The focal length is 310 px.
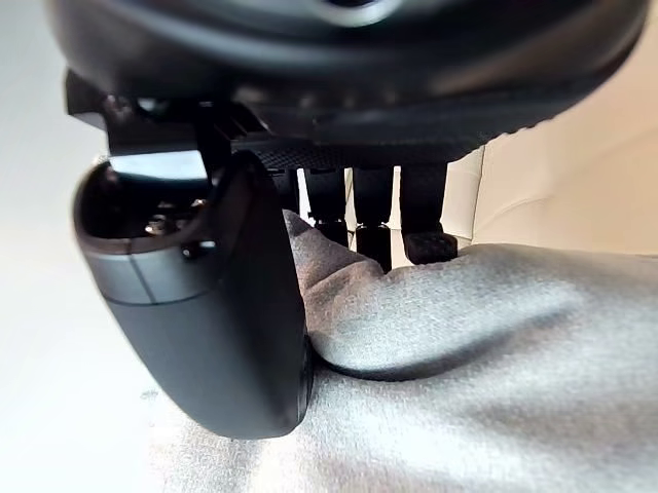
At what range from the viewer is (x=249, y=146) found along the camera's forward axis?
3.29 inches

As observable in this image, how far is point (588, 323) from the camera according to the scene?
86 millimetres

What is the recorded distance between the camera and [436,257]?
112mm

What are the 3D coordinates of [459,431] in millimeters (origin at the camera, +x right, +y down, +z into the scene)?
(34, 51, 86)

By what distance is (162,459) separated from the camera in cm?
10.7

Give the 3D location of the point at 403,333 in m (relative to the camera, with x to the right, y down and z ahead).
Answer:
(0.019, 0.023, 0.085)

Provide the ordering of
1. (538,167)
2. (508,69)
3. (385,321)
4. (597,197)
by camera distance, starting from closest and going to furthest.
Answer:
(508,69) → (385,321) → (597,197) → (538,167)

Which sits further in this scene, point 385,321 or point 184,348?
point 385,321

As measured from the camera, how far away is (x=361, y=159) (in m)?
0.094

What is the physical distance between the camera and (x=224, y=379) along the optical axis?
0.069 m

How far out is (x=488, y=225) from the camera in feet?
2.078

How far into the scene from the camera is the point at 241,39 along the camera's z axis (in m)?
0.044

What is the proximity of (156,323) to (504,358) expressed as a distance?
3.51 inches

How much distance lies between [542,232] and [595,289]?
47.4 cm

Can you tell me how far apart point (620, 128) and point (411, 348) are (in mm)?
516

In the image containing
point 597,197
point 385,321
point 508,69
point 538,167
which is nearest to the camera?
point 508,69

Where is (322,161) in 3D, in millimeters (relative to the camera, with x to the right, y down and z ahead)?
(-4, -27, 93)

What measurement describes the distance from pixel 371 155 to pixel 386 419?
0.251 feet

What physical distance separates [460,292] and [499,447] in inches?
1.72

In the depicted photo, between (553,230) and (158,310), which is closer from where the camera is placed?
(158,310)

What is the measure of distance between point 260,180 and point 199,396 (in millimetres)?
51

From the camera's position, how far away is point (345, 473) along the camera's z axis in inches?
3.51

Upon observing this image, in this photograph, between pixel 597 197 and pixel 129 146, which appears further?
pixel 597 197
